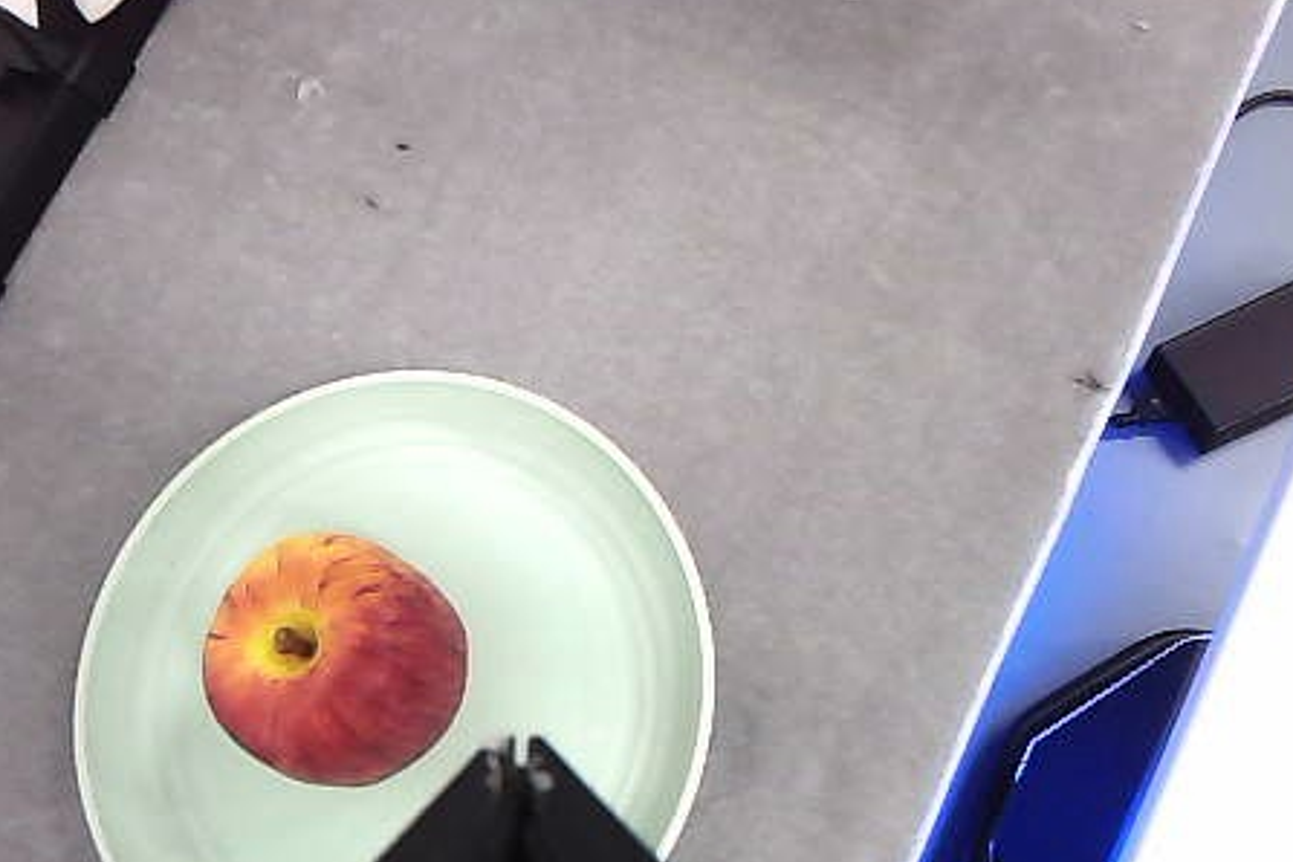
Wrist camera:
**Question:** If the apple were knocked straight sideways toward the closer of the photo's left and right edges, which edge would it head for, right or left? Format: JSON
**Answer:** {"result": "left"}

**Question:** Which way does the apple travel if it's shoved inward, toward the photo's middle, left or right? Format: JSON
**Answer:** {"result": "right"}

